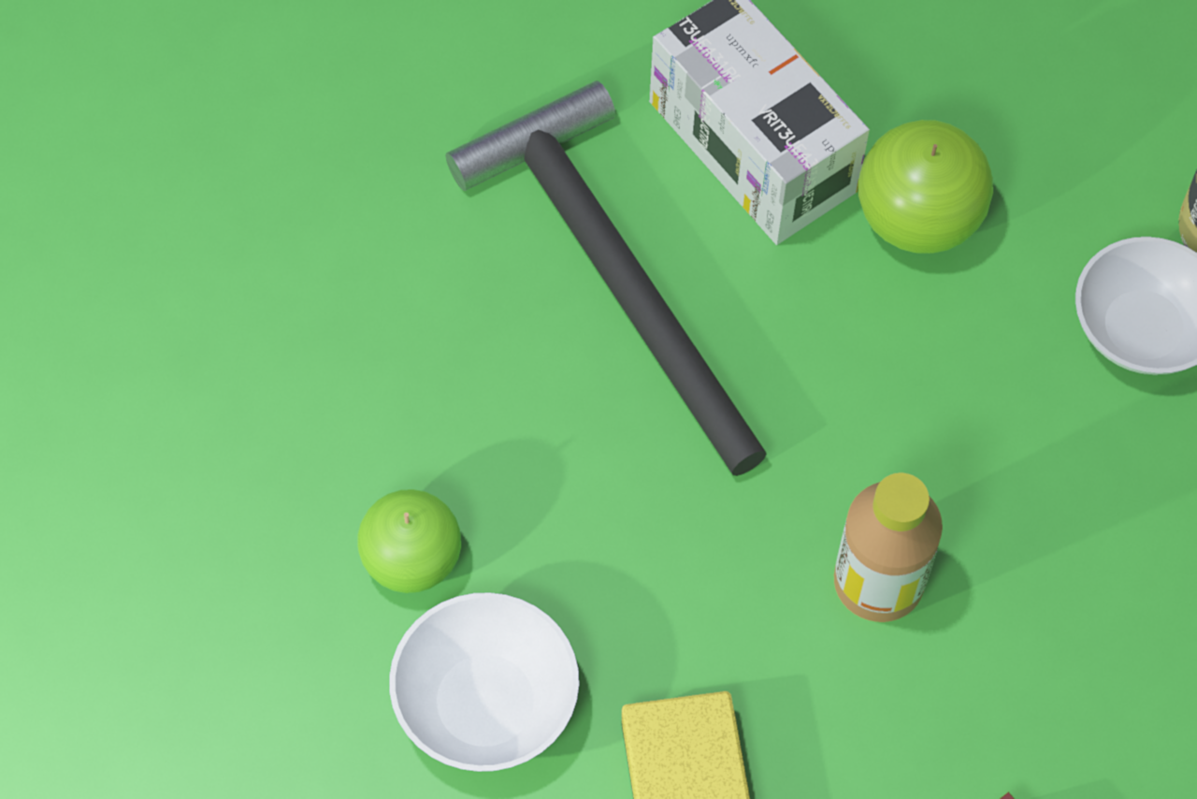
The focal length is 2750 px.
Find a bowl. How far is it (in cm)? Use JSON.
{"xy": [1142, 304], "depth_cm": 172.2}
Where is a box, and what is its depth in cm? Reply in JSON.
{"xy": [757, 115], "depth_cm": 169.4}
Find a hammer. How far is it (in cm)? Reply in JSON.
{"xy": [609, 254], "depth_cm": 170.9}
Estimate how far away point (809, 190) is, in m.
1.706
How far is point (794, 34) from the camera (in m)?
1.813
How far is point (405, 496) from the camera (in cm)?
160.4
